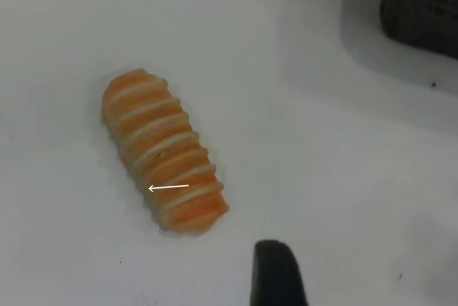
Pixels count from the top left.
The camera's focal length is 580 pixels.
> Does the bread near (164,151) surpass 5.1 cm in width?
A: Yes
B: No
A: Yes
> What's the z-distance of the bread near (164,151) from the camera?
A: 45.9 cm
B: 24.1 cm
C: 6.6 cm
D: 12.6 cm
A: 45.9 cm
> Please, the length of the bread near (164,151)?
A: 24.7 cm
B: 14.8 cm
B: 14.8 cm
